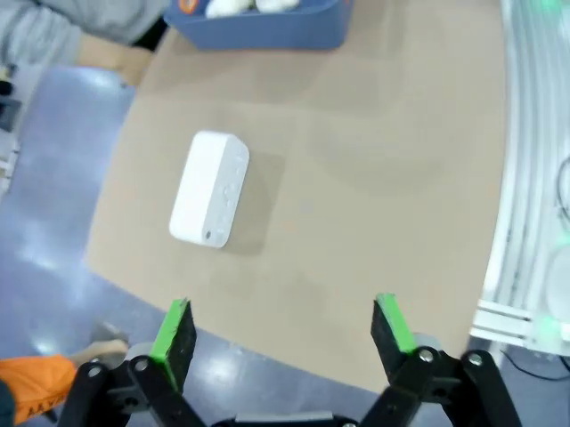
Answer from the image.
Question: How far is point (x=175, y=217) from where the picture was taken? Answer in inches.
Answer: 14.2 inches or so.

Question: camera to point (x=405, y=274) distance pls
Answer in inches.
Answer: 13.7 inches or so.

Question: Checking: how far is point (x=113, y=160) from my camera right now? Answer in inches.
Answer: Close to 19.9 inches.

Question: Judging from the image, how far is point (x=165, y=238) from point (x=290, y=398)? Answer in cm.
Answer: Roughly 96.9 centimetres in a straight line.

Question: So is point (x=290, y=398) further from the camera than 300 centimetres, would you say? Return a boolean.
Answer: False

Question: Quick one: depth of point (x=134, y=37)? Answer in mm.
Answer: Roughly 635 millimetres.

